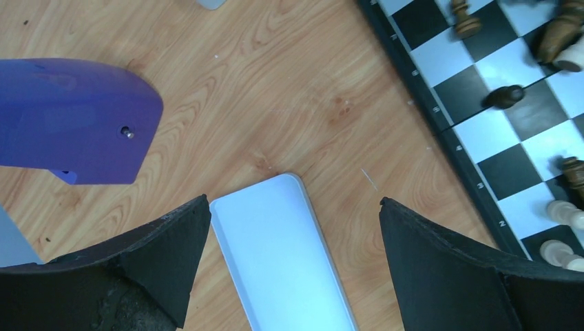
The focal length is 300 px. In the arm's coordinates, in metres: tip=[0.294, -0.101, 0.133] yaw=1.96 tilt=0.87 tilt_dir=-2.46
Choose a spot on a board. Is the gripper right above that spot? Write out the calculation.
Board: pixel (505, 146)
Going straight down, the gripper lands at: (339, 178)
Offset right in the picture ≈ 0.122 m
Offset up in the picture ≈ 0.030 m
Picture right, in the arm's axes = (cos(yaw), sin(yaw)) = (cos(1.96), sin(1.96)) = (-0.379, 0.925)
Picture up, in the arm's axes = (-sin(yaw), cos(yaw)) = (-0.925, -0.379)
Move = offset right × picture right + offset up × picture up = 0.122 × (-0.379, 0.925) + 0.030 × (-0.925, -0.379) = (-0.074, 0.101) m
Goal = tip + move = (0.294, -0.101) + (-0.074, 0.101) = (0.220, 0.000) m
Length of the move = √((-0.074)² + 0.101²) = 0.125 m
Lined up (within 0.02 m)? 0.125 ≥ 0.02, so no
